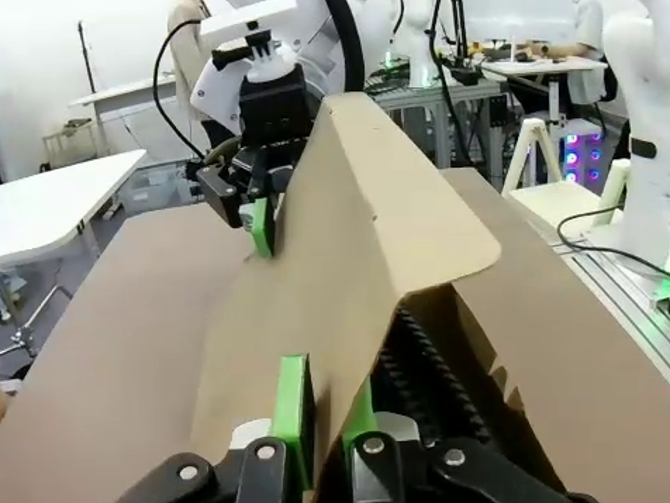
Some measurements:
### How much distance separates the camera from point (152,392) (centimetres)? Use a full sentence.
Along the camera's viewing axis, point (152,392) is 42.8 centimetres out.

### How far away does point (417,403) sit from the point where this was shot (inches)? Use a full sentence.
The z-distance from the camera to point (417,403) is 10.0 inches.

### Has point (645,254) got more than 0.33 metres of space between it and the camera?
Yep.

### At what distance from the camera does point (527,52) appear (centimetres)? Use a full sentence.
From the lens, point (527,52) is about 224.8 centimetres away.

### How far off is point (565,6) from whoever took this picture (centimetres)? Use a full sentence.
The depth of point (565,6) is 195.5 centimetres.

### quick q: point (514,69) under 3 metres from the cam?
Yep.

